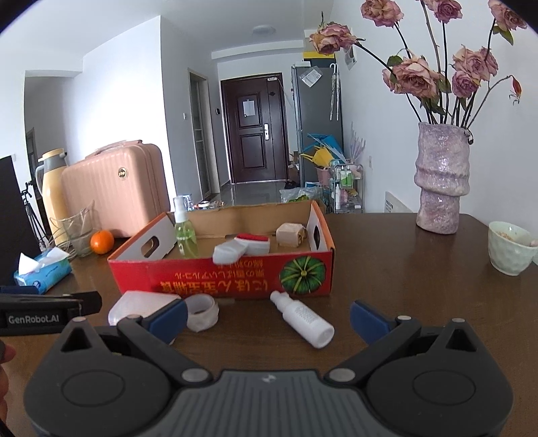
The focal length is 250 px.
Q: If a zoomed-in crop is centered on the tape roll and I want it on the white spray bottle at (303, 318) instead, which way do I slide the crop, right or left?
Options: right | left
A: right
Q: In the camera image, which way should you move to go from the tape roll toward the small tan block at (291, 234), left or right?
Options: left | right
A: right
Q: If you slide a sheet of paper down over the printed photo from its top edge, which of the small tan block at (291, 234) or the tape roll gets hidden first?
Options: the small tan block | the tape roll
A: the small tan block
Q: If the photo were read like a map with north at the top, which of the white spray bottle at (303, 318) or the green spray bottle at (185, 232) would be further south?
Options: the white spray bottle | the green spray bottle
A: the white spray bottle
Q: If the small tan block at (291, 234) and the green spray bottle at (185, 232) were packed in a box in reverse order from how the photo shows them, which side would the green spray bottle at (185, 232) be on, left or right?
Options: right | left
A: right
